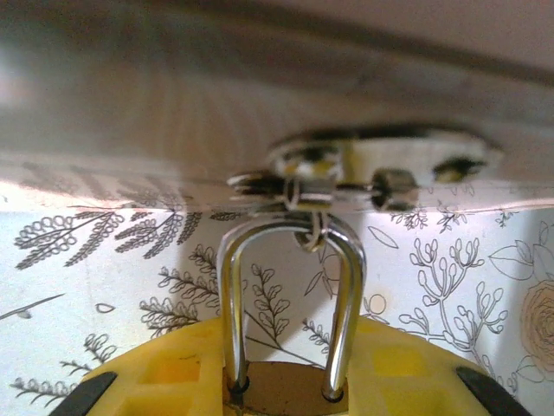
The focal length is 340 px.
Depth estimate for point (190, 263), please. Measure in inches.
3.8 inches
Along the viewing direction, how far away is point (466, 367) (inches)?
2.5 inches
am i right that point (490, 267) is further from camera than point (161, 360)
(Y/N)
Y
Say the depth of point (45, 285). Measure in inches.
3.3 inches
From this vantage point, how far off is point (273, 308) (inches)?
4.1 inches
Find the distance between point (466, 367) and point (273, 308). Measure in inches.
2.1 inches
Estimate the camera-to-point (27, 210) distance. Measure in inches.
3.3 inches
